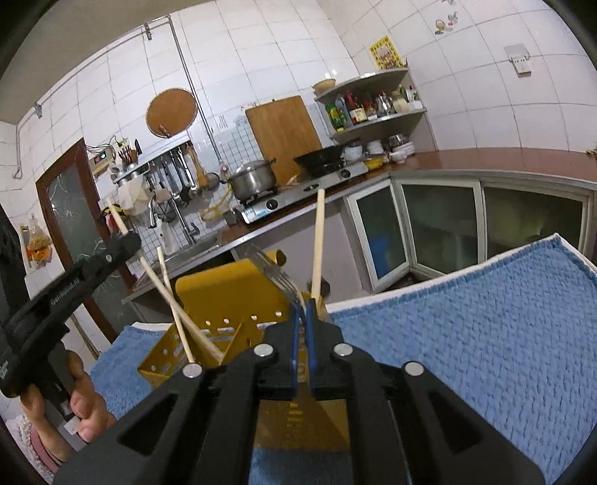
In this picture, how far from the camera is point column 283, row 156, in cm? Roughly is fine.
Close to 149 cm.
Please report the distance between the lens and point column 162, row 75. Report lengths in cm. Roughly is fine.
Roughly 108 cm from the viewpoint.
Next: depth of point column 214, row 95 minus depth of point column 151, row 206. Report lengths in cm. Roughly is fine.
About 21 cm.
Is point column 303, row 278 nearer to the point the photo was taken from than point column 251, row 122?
yep
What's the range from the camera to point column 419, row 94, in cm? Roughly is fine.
Close to 117 cm.
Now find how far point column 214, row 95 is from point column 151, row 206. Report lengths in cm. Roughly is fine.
Best guess: 87 cm.
